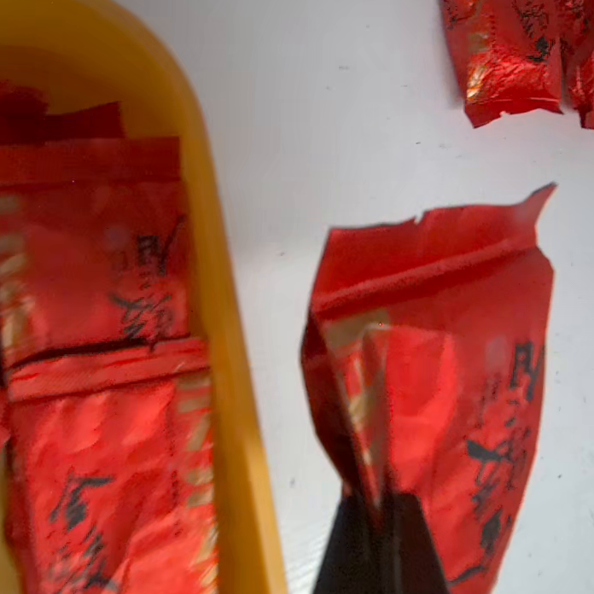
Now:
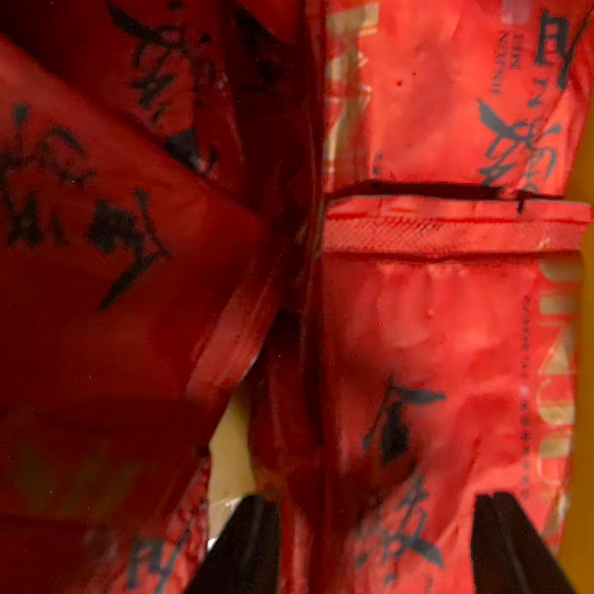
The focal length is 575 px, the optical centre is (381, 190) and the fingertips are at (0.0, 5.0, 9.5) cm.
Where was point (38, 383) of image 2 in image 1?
out of view
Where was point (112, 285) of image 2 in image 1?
out of view
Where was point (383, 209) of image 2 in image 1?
[51, 368]
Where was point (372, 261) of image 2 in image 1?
[48, 401]
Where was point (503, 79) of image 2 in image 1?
[119, 277]
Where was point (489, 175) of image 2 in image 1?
[128, 332]
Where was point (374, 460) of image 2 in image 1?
[59, 529]
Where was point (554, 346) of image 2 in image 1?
[191, 431]
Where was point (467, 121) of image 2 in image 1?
[102, 305]
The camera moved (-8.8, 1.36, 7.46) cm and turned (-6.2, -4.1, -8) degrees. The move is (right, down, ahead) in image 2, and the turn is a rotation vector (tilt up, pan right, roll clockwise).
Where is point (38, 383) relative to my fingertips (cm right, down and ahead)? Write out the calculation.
In image 1: out of view, so can't triangulate
Depth ≈ 8.0 cm
Right of the camera ≈ -4.8 cm
Down from the camera ≈ 2.5 cm
From the fingertips = (right, down, depth) - fingertips = (-4.8, 2.5, 8.0) - (0.0, 5.0, 9.5) = (-4.8, -2.5, -1.5) cm
Between the fingers? no
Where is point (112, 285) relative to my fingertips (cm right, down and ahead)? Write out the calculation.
In image 1: out of view, so can't triangulate
Depth ≈ 8.3 cm
Right of the camera = (x - centre x) * depth / focal length = (112 - 381) * 8.3 / 575 = -3.9 cm
Down from the camera = (y - centre y) * depth / focal length = (285 - 190) * 8.3 / 575 = 1.4 cm
From the fingertips = (right, down, depth) - fingertips = (-3.9, 1.4, 8.3) - (0.0, 5.0, 9.5) = (-3.9, -3.6, -1.2) cm
Between the fingers? no
